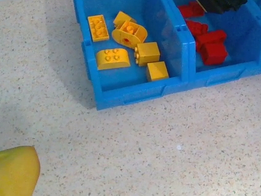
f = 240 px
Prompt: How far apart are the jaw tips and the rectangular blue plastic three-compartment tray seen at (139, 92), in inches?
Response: around 11.1 in

